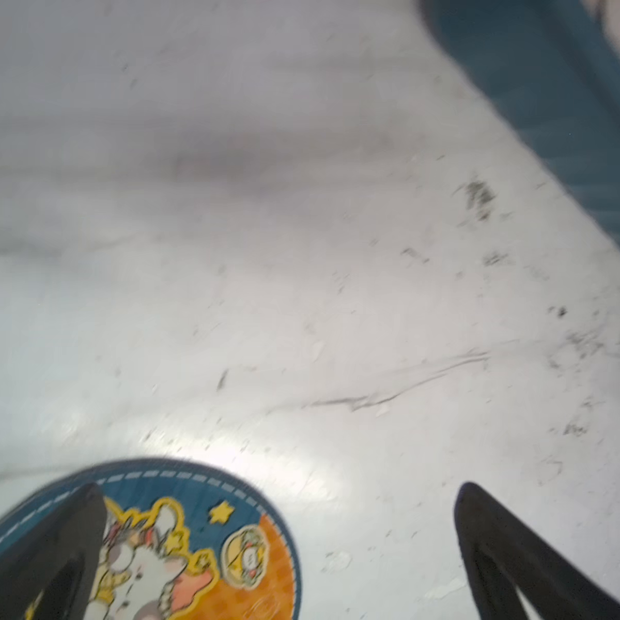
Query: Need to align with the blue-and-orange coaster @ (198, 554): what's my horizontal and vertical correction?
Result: 4.7cm left and 10.4cm down.
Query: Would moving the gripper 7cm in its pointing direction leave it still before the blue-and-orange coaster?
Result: No.
